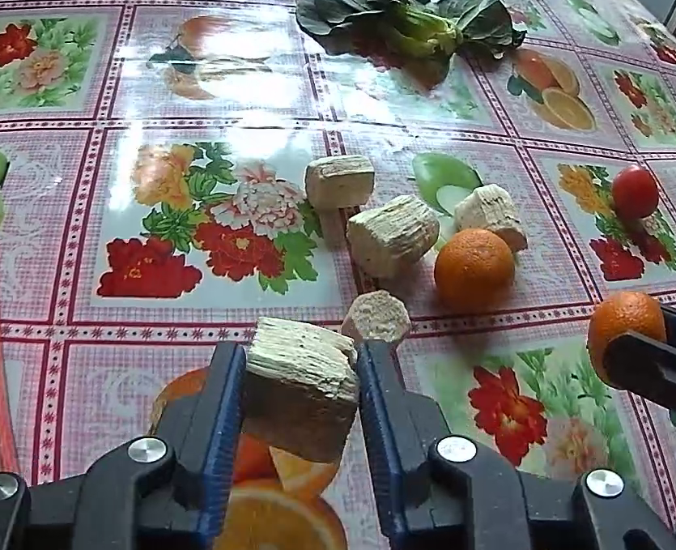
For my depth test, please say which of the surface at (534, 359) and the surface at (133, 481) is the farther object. The surface at (534, 359), I'd say.
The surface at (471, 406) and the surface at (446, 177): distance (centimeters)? Best guess: 12.8 cm.
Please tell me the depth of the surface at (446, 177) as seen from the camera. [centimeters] Looks like 26.2 cm.
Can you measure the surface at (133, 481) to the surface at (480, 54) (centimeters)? I'd say 36.8 cm.
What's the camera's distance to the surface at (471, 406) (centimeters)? Estimated at 18.7 cm.
